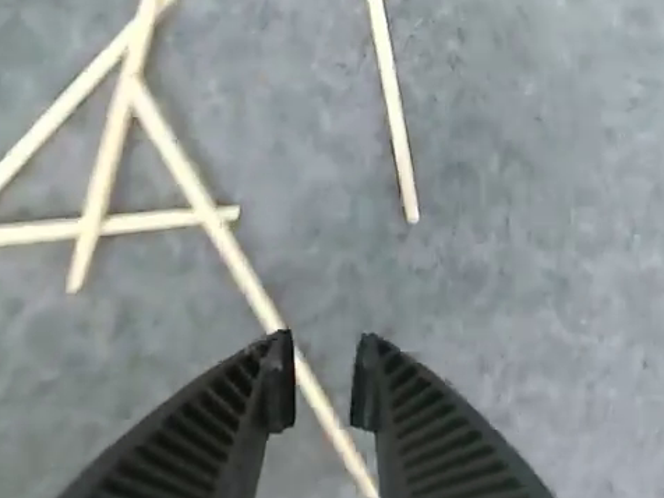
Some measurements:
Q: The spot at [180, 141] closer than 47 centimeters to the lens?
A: Yep
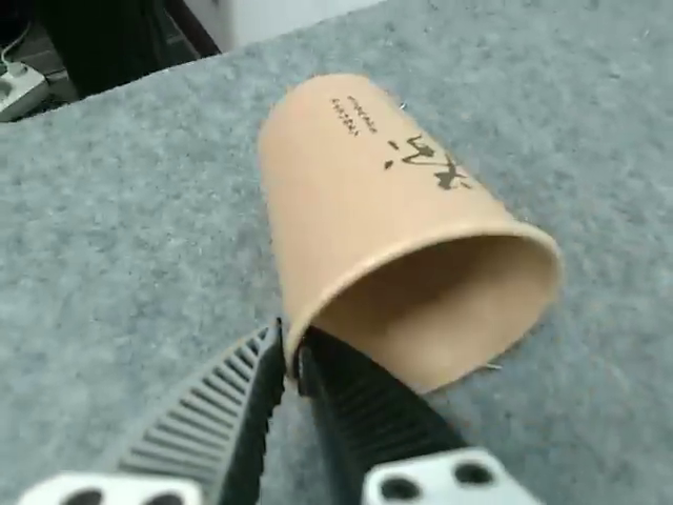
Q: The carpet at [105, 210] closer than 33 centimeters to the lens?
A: Yep
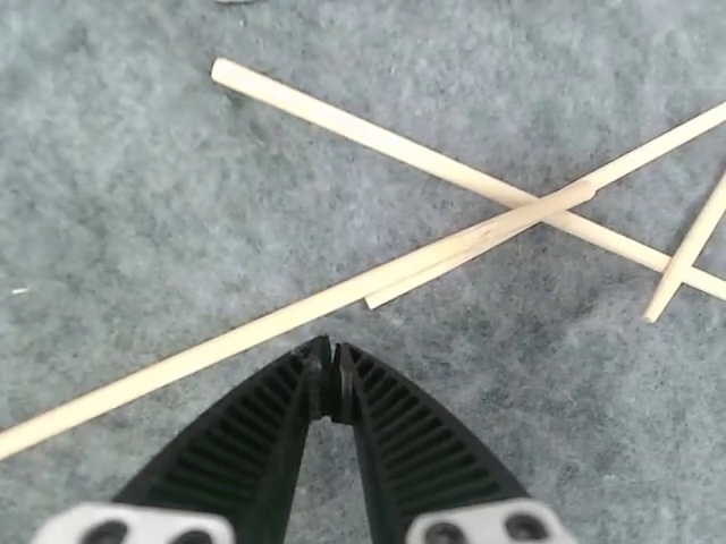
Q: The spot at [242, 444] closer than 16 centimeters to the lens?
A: Yep
